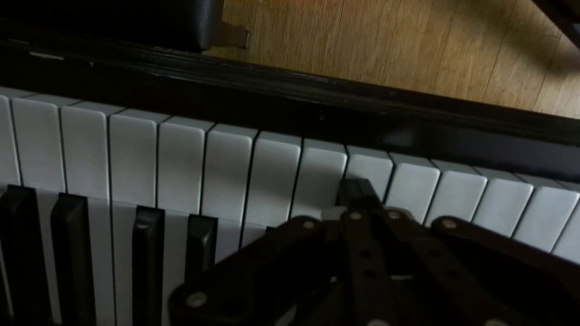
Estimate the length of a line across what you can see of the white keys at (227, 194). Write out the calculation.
Physical span: about 2.2 cm
Opposite edges: (203, 190), (245, 197)
Span in the image = sqrt((245 - 203)^2 + (197 - 190)^2) = 43 px
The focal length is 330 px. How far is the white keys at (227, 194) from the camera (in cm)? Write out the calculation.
Depth = focal length * physical span / span in the image = 330 * 2.2 / 43 = 16.9 cm
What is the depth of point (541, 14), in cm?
79.2
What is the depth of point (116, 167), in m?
0.17
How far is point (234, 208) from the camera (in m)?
0.17
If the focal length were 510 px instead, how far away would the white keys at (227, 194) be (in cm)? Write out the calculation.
Depth = focal length * physical span / span in the image = 510 * 2.2 / 43 = 26.1 cm
